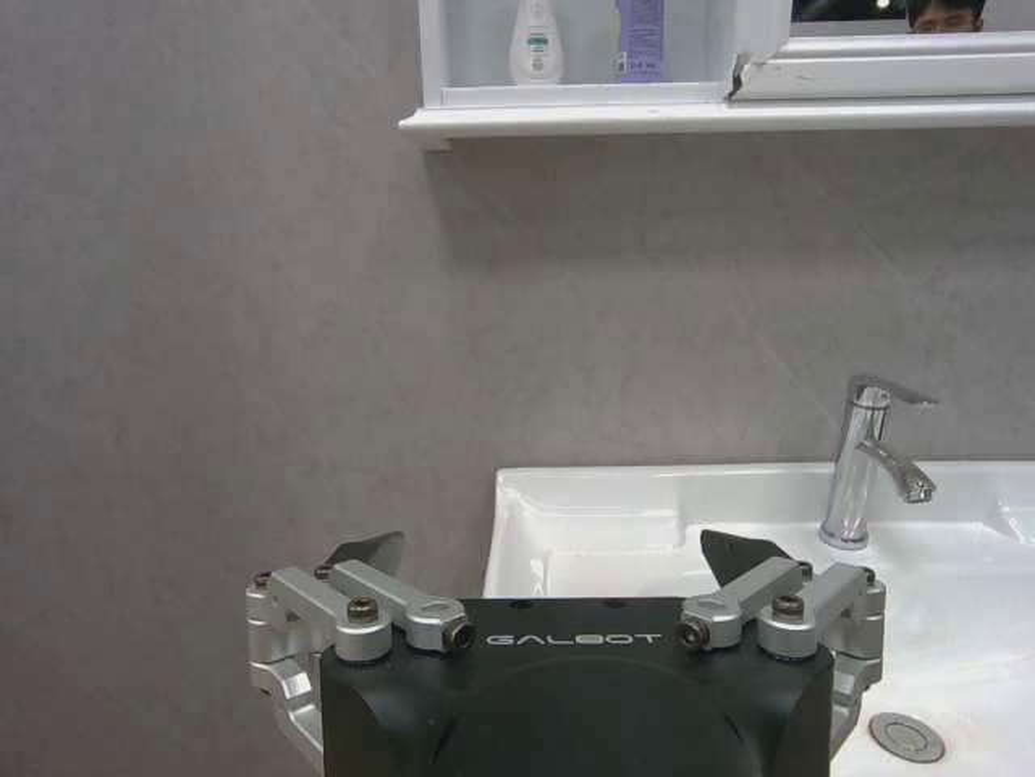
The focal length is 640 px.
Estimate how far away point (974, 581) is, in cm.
66.7
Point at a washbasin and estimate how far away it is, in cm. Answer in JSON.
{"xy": [608, 530], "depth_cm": 72.6}
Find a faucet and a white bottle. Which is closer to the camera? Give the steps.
Faucet: at (864, 452), depth ≈ 66.7 cm
White bottle: at (537, 52), depth ≈ 58.0 cm
Comparison: 58.0 < 66.7
Closer: white bottle
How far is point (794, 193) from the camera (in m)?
0.69
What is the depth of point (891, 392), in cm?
62.3
